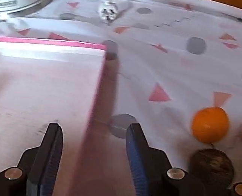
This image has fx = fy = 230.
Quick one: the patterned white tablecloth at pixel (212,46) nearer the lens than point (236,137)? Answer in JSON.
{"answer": false}

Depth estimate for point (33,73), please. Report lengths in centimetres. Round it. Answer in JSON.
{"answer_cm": 28}

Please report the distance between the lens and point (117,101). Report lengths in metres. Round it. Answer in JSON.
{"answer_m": 0.26}

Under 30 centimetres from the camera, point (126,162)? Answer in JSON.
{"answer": true}

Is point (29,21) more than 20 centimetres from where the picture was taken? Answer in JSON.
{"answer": true}

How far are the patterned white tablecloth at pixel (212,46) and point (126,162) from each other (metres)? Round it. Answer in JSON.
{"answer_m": 0.22}

